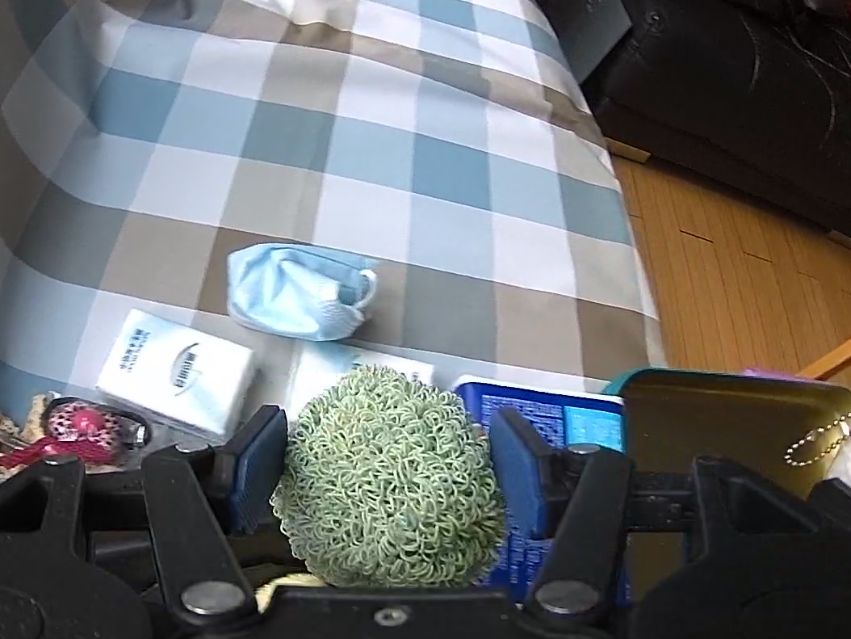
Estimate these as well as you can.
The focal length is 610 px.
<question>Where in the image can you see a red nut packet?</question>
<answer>I can't tell, because I don't see any red nut packet.</answer>
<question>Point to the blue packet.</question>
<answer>(x=558, y=414)</answer>
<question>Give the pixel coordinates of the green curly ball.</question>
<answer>(x=391, y=480)</answer>
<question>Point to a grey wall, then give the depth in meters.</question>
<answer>I'd need a view that shows the grey wall, and this one doesn't.</answer>
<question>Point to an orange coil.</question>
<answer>I can't see the orange coil here.</answer>
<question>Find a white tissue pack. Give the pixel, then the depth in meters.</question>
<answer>(x=178, y=371), 0.294 meters</answer>
